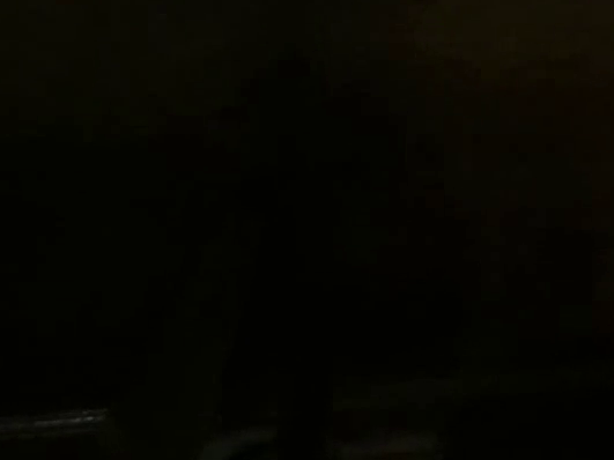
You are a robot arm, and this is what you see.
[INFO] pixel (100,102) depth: 10.1 inches
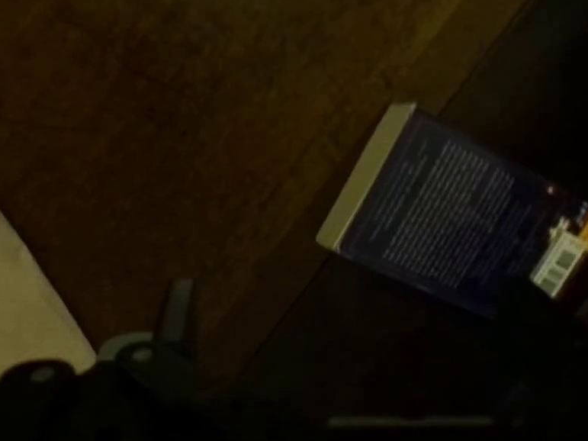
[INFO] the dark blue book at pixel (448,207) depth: 14.5 inches
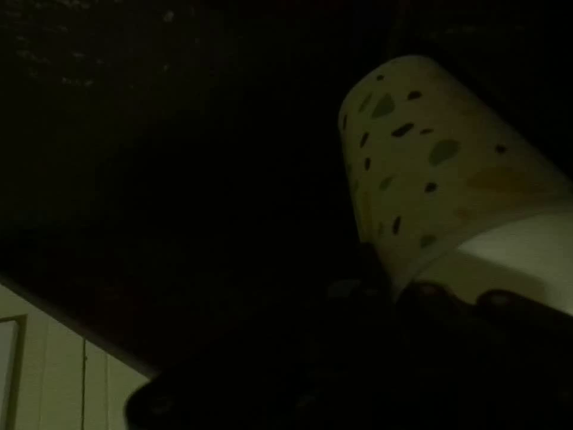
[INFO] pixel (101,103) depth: 8.4 inches
